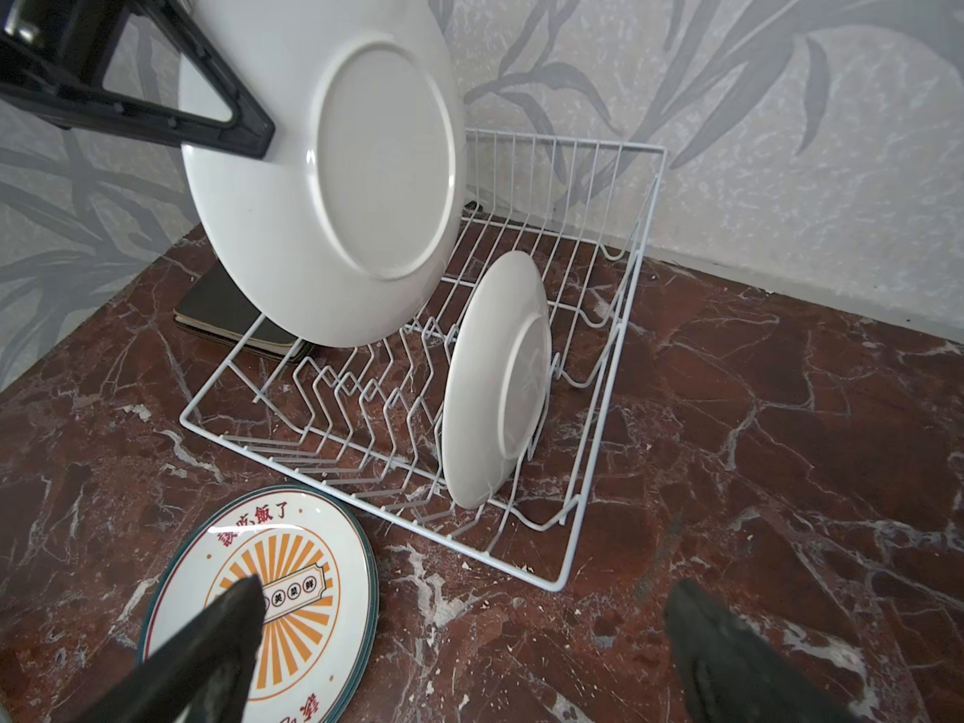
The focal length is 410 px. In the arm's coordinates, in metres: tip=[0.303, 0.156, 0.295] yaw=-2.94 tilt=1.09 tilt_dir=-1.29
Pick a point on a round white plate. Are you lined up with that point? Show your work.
Round white plate: at (334, 187)
Where the gripper would land if lowered straight down: (504, 650)
Gap right in the image ≈ -0.056 m
Gap up in the image ≈ 0.157 m
Image right, in the arm's axes = (cos(yaw), sin(yaw)) = (cos(-2.94), sin(-2.94)) = (-0.980, -0.200)
Image up, in the arm's axes = (-sin(yaw), cos(yaw)) = (0.200, -0.980)
Move = gap right × image right + gap up × image up = -0.056 × (-0.980, -0.200) + 0.157 × (0.200, -0.980) = (0.086, -0.143) m
Target = tip + move = (0.303, 0.156) + (0.086, -0.143) = (0.389, 0.013) m
Length of the move = √(0.086² + (-0.143)²) = 0.167 m
Lined up (within 0.02 m)? 0.167 ≥ 0.02, so no
